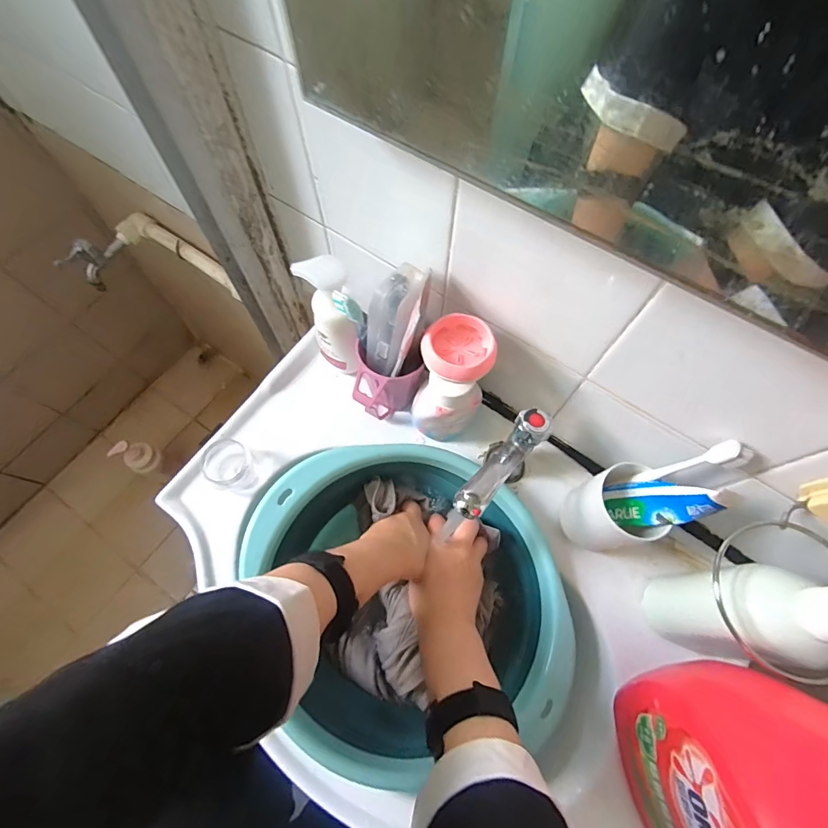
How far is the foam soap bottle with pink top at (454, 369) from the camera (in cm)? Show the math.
Edges: (462, 313), (443, 441)
True size ≈ 13.3 cm
Apparent size = √((462 − 443)² + (441 − 313)²) = 129 px
Focal length ≈ 430 px
Distance = focal length × true size / apparent size = 430 × 13.3 / 129 = 44.3 cm
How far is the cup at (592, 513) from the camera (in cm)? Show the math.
Edges: (561, 505), (643, 467)
True size ≈ 9.1 cm
Apparent size = √((643 − 561)² + (505 − 467)²) = 90 px
Distance = focal length × true size / apparent size = 430 × 9.1 / 90 = 43.5 cm
